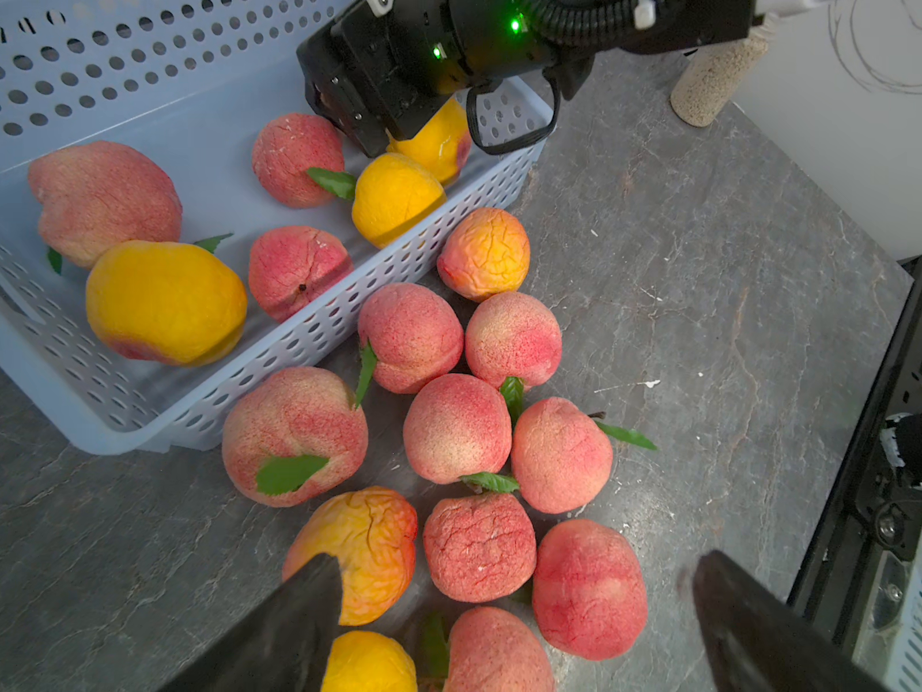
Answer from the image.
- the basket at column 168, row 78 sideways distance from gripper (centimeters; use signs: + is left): 27.0
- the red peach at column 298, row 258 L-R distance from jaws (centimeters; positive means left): 13.6
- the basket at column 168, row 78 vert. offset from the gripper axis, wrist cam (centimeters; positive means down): -12.9
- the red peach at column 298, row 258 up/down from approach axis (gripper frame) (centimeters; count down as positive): -2.6
